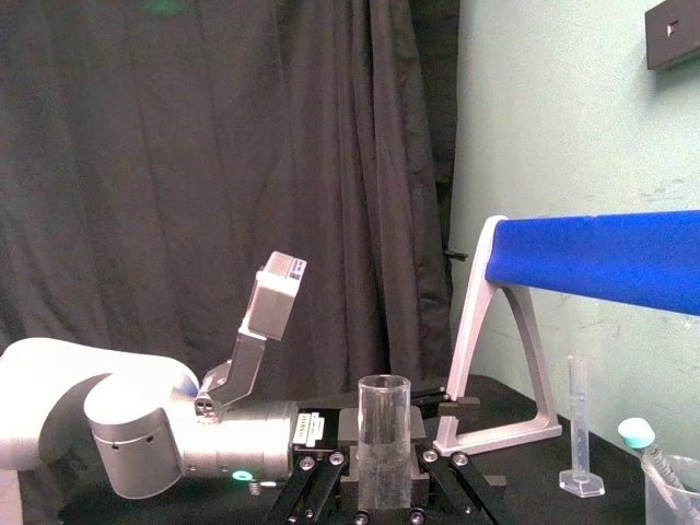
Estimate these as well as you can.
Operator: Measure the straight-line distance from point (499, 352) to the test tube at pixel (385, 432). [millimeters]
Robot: 1101 millimeters
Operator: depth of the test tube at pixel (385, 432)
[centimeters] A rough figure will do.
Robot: 14 centimeters
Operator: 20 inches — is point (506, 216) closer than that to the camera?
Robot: No
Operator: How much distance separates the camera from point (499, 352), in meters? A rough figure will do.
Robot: 1.16 meters
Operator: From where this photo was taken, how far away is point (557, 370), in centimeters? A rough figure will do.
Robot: 96 centimeters
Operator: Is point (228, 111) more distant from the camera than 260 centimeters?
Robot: No
